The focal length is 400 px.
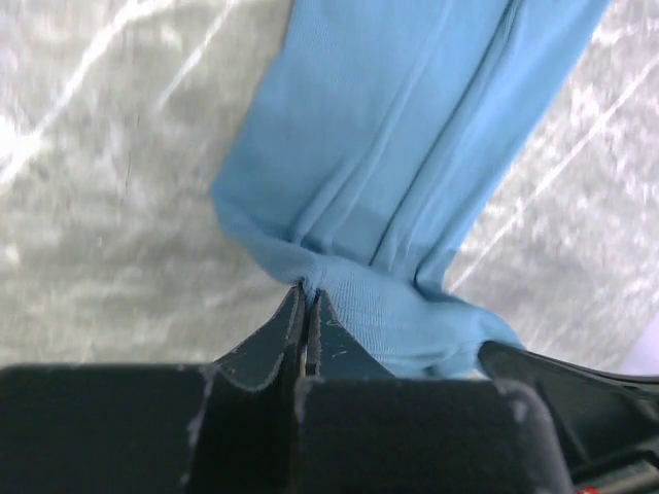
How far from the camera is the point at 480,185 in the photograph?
284 mm

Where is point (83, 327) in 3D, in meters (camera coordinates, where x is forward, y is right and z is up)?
(0.208, -0.127, -0.041)

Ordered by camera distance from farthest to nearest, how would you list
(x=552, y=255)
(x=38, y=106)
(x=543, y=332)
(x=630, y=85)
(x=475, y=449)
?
(x=543, y=332)
(x=552, y=255)
(x=630, y=85)
(x=38, y=106)
(x=475, y=449)

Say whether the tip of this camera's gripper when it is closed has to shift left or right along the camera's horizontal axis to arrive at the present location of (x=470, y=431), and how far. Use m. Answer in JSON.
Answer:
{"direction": "right", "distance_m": 0.017}

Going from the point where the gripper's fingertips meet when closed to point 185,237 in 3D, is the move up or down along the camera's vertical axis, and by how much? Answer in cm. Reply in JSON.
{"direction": "up", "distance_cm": 2.4}

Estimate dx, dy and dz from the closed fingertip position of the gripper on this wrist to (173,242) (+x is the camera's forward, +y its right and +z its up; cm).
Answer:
(6.1, -7.5, 2.1)

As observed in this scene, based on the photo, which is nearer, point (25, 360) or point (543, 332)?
point (25, 360)

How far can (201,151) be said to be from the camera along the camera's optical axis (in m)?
0.197

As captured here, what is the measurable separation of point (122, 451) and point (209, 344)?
9.09 inches

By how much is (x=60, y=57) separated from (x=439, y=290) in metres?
0.261

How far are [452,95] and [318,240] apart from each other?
12.0 centimetres

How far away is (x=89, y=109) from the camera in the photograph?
168mm

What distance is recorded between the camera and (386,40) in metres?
0.212

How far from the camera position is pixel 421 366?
0.256 meters

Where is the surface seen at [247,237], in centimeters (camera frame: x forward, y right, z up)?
(21.7, -4.3, 0.7)

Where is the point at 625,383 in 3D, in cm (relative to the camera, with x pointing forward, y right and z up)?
(21.4, 16.0, -7.2)

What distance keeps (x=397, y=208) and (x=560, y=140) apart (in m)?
0.163

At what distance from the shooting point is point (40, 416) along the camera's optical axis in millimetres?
31

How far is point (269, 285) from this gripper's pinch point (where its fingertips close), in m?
0.106

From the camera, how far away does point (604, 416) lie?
0.696 ft

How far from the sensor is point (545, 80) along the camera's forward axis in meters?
0.262

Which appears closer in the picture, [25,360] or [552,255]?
[25,360]

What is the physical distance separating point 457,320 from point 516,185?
13.3 centimetres

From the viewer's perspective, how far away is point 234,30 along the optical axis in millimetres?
180

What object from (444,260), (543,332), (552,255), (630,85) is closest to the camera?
(444,260)

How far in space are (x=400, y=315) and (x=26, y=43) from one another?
21.9 centimetres
